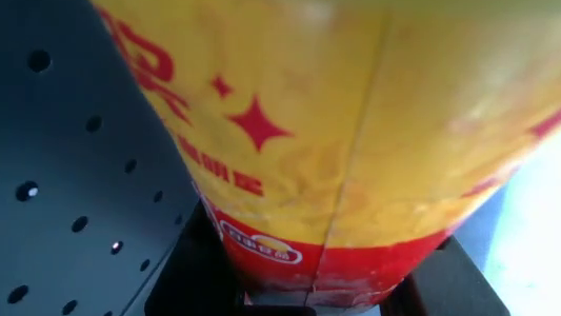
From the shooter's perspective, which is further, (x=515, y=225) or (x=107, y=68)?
(x=515, y=225)

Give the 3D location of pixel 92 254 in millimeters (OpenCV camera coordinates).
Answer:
(-66, 34, 120)

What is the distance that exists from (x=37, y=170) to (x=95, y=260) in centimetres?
4.8

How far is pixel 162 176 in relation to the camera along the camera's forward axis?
0.454 feet

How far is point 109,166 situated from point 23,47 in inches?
1.78

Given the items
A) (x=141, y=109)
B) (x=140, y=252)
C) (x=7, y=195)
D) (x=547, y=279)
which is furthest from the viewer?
(x=547, y=279)

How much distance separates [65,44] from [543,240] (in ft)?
0.91

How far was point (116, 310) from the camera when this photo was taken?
0.478ft

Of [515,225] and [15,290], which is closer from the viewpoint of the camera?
[15,290]

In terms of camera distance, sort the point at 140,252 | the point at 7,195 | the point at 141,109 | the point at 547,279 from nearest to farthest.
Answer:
the point at 7,195 < the point at 141,109 < the point at 140,252 < the point at 547,279

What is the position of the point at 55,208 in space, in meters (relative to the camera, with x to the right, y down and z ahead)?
(-0.065, 0.015, 0.098)

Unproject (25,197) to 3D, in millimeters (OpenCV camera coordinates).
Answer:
(-67, 10, 89)

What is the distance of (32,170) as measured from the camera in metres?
0.09

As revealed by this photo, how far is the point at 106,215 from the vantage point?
0.389ft

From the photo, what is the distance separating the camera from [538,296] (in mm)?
205

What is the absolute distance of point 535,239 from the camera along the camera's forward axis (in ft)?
0.74

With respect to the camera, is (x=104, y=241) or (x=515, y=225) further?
(x=515, y=225)

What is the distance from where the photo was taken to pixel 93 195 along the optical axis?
109 millimetres

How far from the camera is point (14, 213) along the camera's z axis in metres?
0.09

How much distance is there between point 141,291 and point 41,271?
61 millimetres

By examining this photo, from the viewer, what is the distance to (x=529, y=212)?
0.771 feet

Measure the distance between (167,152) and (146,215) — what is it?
0.092ft

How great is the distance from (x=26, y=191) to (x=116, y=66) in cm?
4.1
